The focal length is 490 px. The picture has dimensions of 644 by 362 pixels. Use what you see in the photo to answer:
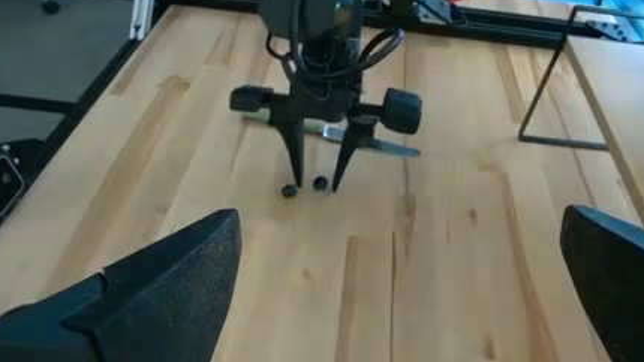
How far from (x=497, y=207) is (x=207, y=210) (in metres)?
0.301

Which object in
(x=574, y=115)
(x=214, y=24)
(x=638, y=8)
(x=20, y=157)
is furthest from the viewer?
(x=638, y=8)

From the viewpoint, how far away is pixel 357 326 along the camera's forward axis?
41.5cm

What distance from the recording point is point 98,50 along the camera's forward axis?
2.100m

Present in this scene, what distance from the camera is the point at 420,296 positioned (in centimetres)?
43.4

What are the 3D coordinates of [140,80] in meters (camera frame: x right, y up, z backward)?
(-0.229, 0.129, -0.633)

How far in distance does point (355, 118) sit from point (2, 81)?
1.935 meters

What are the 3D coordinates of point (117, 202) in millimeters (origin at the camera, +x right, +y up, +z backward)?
(-198, -20, -498)

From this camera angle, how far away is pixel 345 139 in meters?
0.479

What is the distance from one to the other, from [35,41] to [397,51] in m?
1.973

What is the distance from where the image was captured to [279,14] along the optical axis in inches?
14.87

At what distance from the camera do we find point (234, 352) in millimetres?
398

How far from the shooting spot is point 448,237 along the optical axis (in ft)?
1.576

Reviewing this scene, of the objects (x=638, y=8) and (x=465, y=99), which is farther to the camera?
(x=638, y=8)

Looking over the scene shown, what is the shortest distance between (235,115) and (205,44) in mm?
168

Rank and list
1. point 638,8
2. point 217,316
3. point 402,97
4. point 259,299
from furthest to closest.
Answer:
point 638,8, point 402,97, point 259,299, point 217,316

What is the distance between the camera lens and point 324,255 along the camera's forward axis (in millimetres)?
463

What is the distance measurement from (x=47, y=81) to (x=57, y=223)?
1718mm

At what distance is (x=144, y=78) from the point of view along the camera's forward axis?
0.636 meters

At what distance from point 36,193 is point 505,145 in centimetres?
51.1

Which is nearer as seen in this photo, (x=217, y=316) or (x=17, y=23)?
(x=217, y=316)

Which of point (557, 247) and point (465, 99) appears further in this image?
point (465, 99)

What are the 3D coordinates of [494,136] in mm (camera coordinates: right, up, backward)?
(216, 55, -587)
